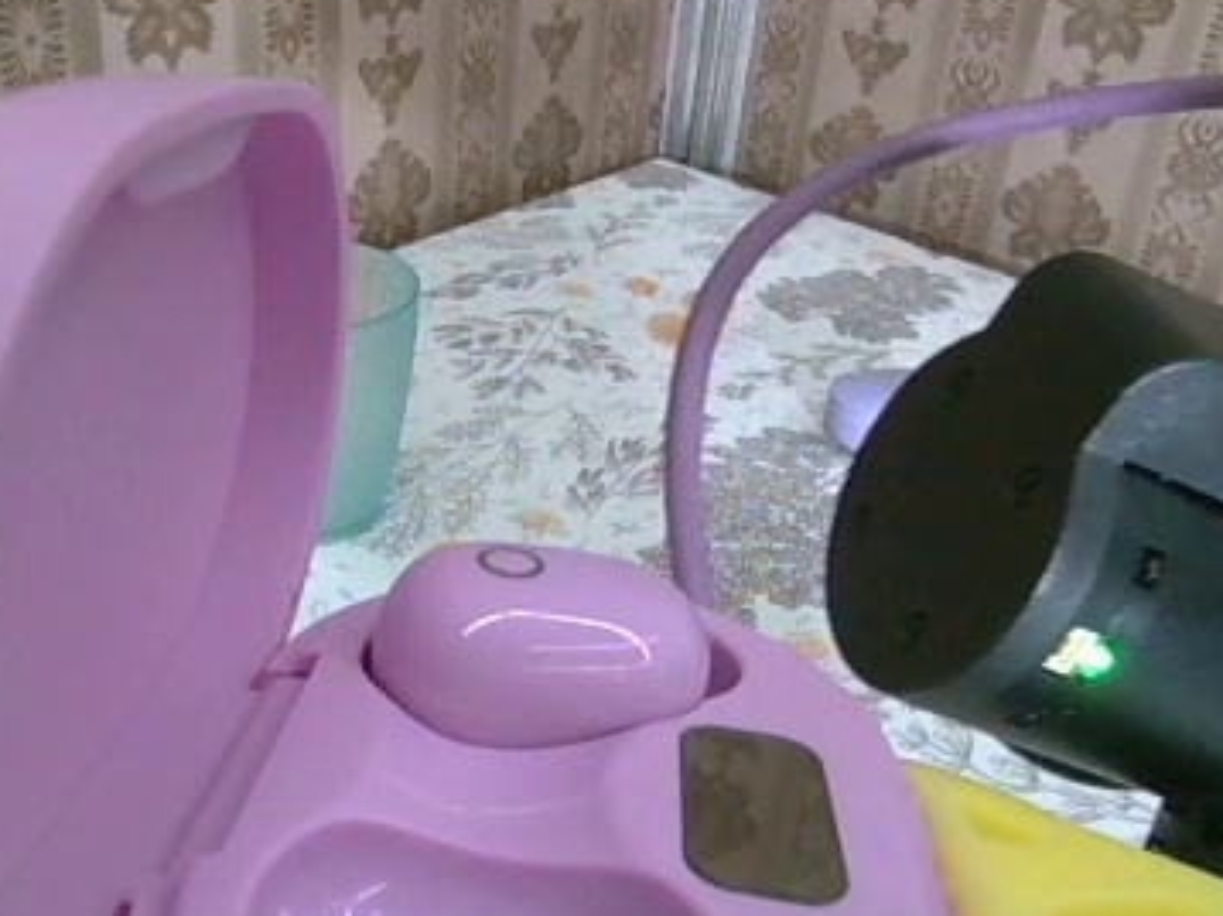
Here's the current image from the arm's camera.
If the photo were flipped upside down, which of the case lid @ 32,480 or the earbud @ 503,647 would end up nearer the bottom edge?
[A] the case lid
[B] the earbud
A
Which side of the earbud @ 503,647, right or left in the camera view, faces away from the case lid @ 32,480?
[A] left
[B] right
B
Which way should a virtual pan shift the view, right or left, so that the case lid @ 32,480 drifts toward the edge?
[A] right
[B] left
A
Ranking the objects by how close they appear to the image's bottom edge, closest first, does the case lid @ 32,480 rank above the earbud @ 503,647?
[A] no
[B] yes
A
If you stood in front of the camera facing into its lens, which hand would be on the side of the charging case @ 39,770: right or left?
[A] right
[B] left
A
